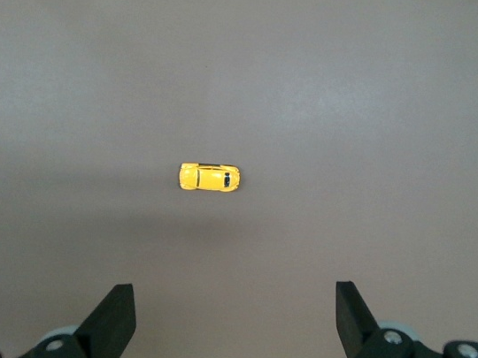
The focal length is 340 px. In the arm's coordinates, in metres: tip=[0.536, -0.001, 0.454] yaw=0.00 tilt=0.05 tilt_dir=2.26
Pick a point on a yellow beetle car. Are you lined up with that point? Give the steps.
Yellow beetle car: pixel (196, 175)
Spot straight below the gripper: (258, 176)
Gap right in the picture ≈ -0.104 m
Gap up in the picture ≈ 0.007 m
Picture right, in the arm's axes = (cos(yaw), sin(yaw)) = (cos(0.00), sin(0.00)) = (1.000, 0.000)
Picture up, in the arm's axes = (-sin(yaw), cos(yaw)) = (0.000, 1.000)
Move = gap right × picture right + gap up × picture up = -0.104 × (1.000, 0.000) + 0.007 × (0.000, 1.000) = (-0.104, 0.007) m
Goal = tip + move = (0.536, -0.001) + (-0.104, 0.007) = (0.432, 0.006) m
Distance to move = √((-0.104)² + 0.007²) = 0.104 m
Lined up (within 0.02 m)? 0.104 ≥ 0.02, so no
